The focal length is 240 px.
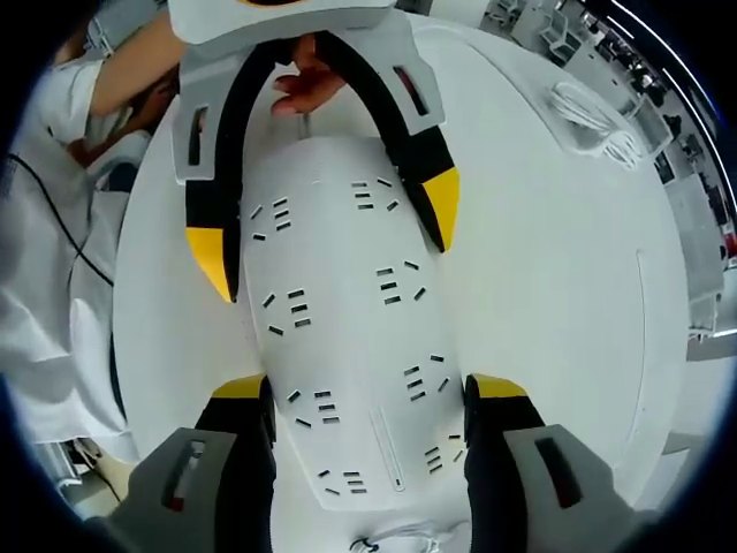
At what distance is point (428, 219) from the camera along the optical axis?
0.400 feet

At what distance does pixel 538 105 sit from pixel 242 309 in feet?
1.226

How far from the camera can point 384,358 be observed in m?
0.099

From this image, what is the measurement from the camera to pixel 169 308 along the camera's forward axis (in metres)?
0.120

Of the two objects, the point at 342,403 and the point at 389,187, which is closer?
the point at 342,403

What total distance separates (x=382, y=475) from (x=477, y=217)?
6.35 inches

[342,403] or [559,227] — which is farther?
[559,227]

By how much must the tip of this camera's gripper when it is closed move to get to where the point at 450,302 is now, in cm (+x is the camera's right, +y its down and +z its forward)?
(3.7, -3.9, 0.9)

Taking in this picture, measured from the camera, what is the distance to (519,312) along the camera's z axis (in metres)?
0.139

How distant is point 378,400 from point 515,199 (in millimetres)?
166

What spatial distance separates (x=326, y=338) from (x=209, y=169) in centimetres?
8.8

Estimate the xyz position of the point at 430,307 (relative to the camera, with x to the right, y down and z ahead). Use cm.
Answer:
(2.8, 1.6, 11.1)

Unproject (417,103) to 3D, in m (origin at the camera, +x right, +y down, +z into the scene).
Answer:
(0.022, -0.078, 0.090)

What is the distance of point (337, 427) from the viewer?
9.1 cm

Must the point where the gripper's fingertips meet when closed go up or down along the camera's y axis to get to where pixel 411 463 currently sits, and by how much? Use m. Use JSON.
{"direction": "down", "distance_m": 0.035}

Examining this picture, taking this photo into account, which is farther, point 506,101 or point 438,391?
point 506,101

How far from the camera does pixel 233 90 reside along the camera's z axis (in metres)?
0.064

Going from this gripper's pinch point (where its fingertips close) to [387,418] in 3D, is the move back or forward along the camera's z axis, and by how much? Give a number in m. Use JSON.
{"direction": "back", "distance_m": 0.035}

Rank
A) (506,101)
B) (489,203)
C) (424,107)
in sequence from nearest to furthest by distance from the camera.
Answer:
(424,107) < (489,203) < (506,101)

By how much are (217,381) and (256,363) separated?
0.104 feet

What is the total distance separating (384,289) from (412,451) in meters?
0.078

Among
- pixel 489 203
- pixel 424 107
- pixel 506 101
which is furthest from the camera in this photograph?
pixel 506 101

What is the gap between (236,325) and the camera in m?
0.123

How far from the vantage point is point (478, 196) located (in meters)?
0.153

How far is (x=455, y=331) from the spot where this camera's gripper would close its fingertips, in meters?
0.045

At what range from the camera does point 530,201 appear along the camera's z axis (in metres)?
0.158

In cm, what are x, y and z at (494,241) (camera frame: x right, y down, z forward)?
(8.4, -2.2, 14.7)
